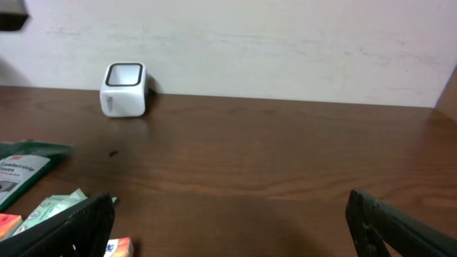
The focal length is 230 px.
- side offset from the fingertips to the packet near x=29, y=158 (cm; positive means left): +30
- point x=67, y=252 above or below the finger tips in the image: below
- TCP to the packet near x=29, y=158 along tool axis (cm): 22
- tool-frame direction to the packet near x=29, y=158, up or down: down
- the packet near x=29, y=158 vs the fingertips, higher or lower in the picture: higher
